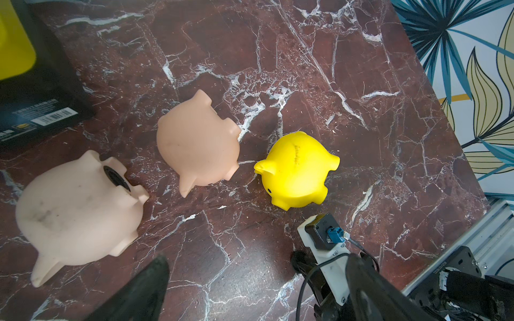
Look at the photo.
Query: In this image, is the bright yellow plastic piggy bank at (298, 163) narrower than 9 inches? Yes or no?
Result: Yes.
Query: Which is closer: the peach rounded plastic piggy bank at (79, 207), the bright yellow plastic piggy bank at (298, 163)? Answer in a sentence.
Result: I'd say the peach rounded plastic piggy bank.
